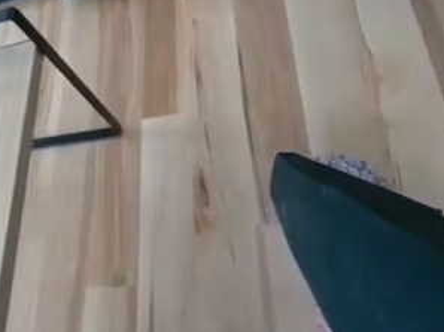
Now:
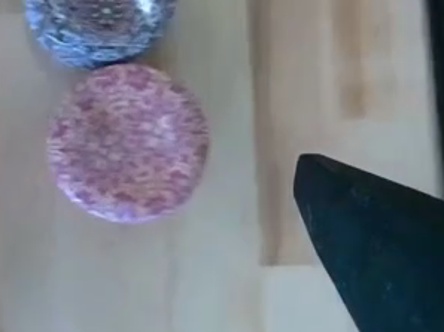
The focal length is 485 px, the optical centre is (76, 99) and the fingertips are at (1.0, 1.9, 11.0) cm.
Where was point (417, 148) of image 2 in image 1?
out of view
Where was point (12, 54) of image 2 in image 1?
[279, 248]
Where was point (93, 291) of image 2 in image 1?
out of view
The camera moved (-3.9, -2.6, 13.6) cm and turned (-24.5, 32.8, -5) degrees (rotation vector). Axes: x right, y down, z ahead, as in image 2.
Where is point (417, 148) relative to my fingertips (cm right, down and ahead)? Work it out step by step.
Match in image 1: out of view, so can't triangulate
Depth ≈ 23.7 cm
Right of the camera ≈ 16.9 cm
Down from the camera ≈ 2.4 cm
From the fingertips = (right, down, depth) - fingertips = (16.9, 2.4, 23.7) - (1.0, 1.9, 11.0) = (15.9, 0.5, 12.7) cm
Between the fingers? no
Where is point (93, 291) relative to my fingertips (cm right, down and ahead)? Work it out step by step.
Match in image 1: out of view, so can't triangulate
Depth ≈ 21.8 cm
Right of the camera = (x - centre x) · depth / focal length = (93 - 76) · 21.8 / 485 = 0.8 cm
Down from the camera = (y - centre y) · depth / focal length = (291 - 99) · 21.8 / 485 = 8.6 cm
From the fingertips = (right, down, depth) - fingertips = (0.8, 8.6, 21.8) - (1.0, 1.9, 11.0) = (-0.2, 6.7, 10.8) cm
Between the fingers? no
